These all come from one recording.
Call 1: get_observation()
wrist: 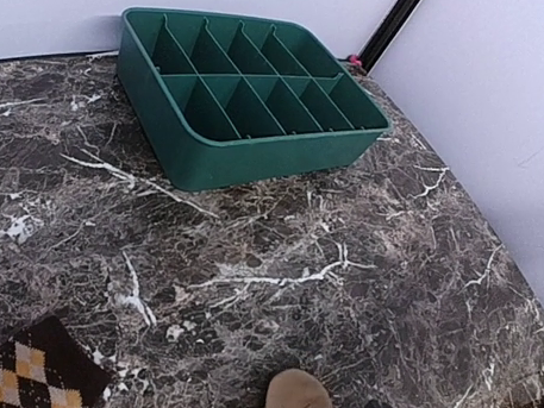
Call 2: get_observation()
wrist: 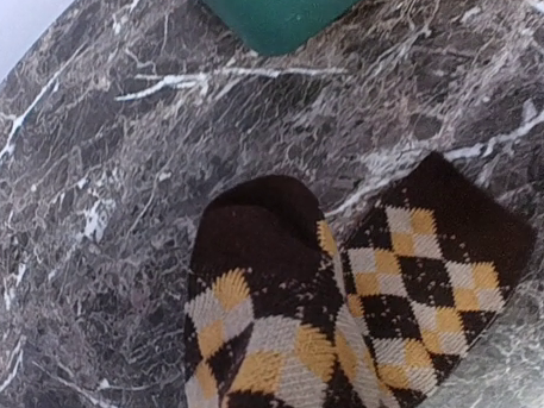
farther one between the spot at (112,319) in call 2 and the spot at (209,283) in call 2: the spot at (112,319) in call 2
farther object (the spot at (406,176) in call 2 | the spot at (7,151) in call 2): the spot at (7,151) in call 2
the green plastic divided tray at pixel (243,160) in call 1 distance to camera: 39.3cm
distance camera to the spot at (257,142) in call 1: 37.3cm
